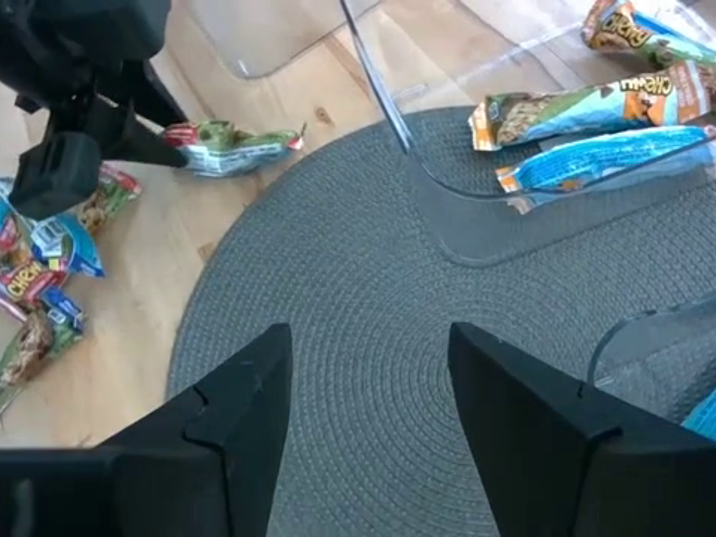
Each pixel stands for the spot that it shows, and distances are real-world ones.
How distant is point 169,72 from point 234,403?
408mm

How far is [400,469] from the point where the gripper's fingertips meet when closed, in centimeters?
17.9

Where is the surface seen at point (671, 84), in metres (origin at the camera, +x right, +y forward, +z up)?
(0.186, 0.296, 0.109)

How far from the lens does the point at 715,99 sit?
0.295 meters

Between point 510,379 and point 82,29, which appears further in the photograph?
point 82,29

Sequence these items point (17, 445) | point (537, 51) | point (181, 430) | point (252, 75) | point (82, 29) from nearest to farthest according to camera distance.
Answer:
1. point (181, 430)
2. point (82, 29)
3. point (17, 445)
4. point (537, 51)
5. point (252, 75)

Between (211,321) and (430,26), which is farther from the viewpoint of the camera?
(430,26)

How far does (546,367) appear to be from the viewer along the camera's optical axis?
0.273ft

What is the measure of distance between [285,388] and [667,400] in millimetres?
241

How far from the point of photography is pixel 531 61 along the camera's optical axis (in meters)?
0.352

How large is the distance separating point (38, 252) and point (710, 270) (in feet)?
1.335

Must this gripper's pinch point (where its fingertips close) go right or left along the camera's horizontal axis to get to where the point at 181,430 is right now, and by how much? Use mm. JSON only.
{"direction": "left", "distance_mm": 27}

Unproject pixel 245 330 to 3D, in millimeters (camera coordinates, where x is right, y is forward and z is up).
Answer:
(-72, 306, -39)

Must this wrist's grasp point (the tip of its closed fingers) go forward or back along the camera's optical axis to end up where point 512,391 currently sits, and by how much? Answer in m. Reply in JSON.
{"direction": "back", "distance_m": 0.032}

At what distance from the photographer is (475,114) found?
12.49 inches

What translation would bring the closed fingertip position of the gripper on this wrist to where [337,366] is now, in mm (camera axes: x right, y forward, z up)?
(-17, 180, -40)

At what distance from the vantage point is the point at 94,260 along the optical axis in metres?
0.315

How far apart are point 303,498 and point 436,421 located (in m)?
0.084

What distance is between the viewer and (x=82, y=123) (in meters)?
0.259

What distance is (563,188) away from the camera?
284 mm

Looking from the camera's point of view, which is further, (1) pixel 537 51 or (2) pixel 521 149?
(1) pixel 537 51

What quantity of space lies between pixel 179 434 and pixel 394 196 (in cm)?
28.0

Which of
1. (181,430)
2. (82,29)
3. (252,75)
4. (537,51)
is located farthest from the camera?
(252,75)

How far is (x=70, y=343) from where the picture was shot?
318 millimetres

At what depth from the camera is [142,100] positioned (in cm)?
32.4

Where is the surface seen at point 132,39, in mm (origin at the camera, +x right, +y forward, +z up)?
(-118, 246, 119)

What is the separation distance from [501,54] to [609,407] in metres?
0.346
